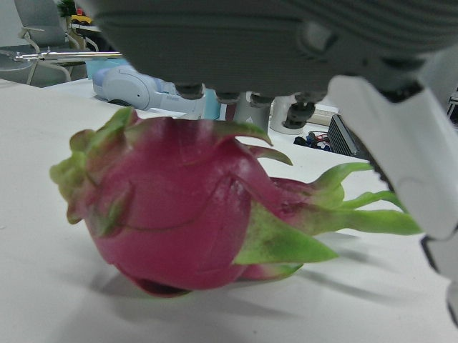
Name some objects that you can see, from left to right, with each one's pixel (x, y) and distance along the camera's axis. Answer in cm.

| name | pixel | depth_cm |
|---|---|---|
| metal rod | [49, 56] | 63.7 |
| pink dragon fruit | [179, 206] | 15.6 |

